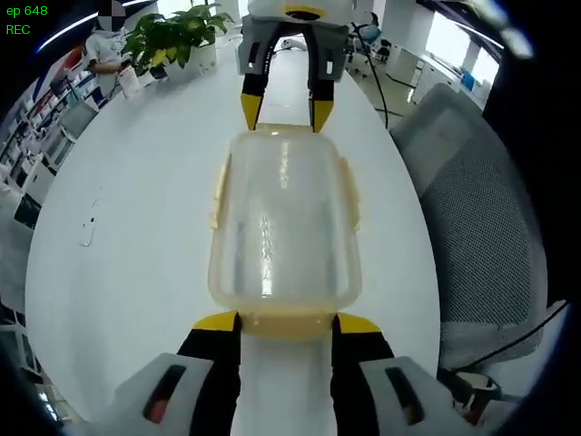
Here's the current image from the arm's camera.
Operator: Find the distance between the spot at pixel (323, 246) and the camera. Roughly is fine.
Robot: 17 cm
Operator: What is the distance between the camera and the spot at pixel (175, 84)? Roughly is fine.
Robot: 45 cm
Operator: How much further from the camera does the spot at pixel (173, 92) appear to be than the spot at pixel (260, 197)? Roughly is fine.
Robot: 23 cm
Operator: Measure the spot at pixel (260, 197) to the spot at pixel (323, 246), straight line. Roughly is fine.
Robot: 8 cm
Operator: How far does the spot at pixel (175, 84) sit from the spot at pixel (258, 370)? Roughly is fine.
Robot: 80 cm
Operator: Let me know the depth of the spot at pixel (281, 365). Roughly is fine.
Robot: 16 cm
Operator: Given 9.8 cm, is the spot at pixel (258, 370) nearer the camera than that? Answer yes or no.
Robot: No
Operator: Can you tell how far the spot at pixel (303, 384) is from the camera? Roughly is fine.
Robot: 15 cm
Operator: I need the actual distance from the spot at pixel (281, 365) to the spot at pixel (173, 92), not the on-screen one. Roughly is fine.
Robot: 71 cm
